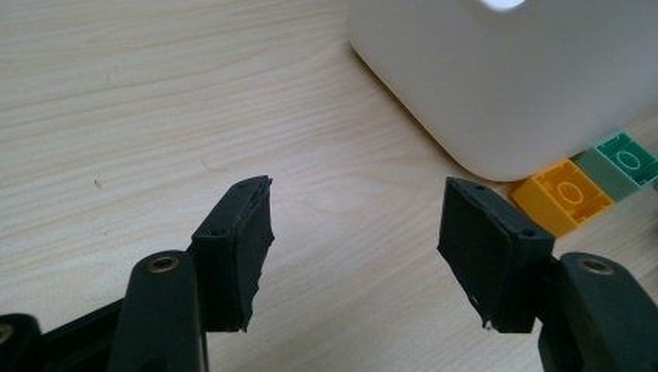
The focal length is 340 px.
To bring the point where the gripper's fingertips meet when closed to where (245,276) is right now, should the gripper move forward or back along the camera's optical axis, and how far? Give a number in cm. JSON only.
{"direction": "back", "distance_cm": 3.6}

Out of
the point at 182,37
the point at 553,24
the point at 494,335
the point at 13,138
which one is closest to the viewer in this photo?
the point at 553,24

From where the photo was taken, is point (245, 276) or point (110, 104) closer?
point (245, 276)

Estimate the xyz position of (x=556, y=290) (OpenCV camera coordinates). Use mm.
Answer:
(45, 21, 67)

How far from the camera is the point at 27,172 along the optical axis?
0.164 metres

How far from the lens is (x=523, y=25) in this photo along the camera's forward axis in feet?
0.420

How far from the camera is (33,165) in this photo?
16.7cm

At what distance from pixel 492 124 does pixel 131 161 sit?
0.183 m

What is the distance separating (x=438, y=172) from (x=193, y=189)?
0.136m

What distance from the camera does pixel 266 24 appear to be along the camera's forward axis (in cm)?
25.5

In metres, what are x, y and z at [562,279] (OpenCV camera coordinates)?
(0.046, 0.018, 0.065)

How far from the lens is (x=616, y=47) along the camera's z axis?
0.120 meters

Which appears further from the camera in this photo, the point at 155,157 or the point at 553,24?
the point at 155,157

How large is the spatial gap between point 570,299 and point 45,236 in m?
0.191

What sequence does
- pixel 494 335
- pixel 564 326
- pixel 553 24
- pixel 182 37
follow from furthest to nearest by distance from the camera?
pixel 182 37, pixel 494 335, pixel 553 24, pixel 564 326

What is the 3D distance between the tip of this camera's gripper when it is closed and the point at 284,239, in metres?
0.060

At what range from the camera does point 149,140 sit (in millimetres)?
184

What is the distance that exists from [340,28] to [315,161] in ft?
0.438

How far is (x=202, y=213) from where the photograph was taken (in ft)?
0.539

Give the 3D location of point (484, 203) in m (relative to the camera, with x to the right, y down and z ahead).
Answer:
(0.039, 0.004, 0.083)

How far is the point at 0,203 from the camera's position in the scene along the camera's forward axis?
0.154 meters

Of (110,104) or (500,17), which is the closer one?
(500,17)

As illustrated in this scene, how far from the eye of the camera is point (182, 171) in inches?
6.91

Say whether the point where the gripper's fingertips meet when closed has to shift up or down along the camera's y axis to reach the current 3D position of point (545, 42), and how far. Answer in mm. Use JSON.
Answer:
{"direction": "up", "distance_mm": 62}

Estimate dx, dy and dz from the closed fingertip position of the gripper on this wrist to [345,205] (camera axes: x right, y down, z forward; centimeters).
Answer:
(-0.1, 0.3, 6.3)

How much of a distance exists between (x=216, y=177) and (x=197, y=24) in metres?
0.138

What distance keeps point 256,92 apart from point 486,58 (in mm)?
133
